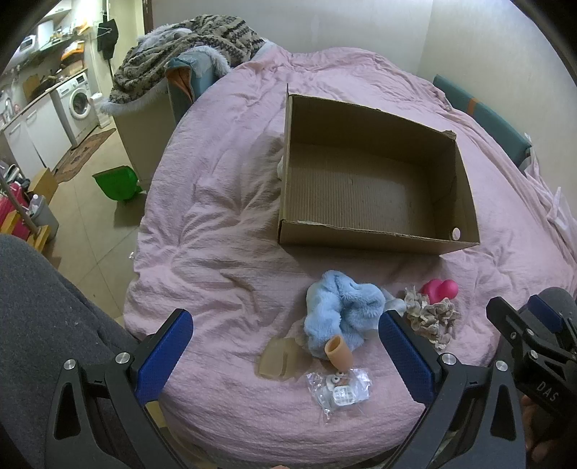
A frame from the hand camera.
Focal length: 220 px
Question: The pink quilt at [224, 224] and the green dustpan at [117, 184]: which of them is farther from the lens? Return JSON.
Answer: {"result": "green dustpan"}

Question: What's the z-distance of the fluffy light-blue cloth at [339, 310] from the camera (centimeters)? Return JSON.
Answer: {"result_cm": 20.9}

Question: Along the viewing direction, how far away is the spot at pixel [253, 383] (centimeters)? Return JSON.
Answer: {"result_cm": 19.1}

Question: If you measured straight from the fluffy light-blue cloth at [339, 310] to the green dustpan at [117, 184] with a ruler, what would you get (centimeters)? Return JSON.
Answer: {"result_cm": 114.3}

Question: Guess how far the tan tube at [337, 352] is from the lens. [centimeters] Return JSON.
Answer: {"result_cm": 17.6}

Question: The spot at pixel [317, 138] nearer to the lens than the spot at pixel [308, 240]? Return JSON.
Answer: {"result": false}

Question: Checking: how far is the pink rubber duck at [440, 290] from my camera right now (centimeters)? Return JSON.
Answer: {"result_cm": 23.7}

